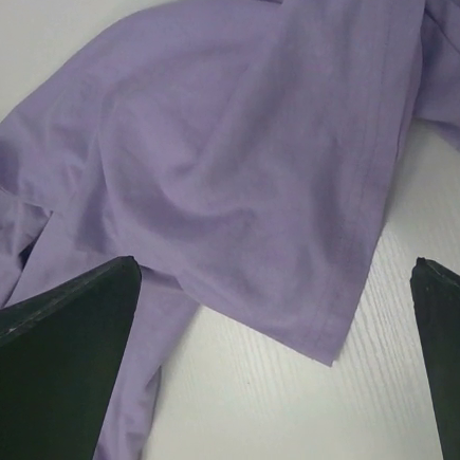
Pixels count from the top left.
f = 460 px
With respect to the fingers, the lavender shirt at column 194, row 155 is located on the left.
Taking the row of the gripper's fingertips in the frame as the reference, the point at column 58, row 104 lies above it.
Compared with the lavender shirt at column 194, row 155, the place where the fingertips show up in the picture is lower.
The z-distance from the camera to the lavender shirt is 25.0 cm.
